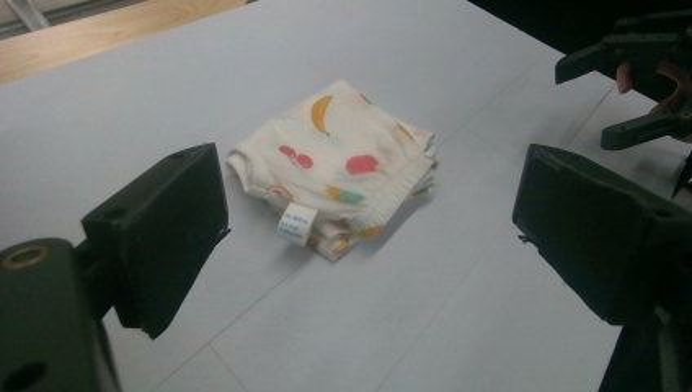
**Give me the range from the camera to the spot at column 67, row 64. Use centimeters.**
Roughly 33.3 cm from the viewpoint.

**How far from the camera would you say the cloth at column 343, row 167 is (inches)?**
The camera is 11.8 in from the cloth at column 343, row 167.

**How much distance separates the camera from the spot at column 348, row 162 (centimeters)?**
About 30.3 cm.

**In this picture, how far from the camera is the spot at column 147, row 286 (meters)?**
Looks like 0.069 m.

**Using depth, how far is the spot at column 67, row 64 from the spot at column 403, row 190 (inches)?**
The distance is about 13.2 in.

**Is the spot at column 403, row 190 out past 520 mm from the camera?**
no

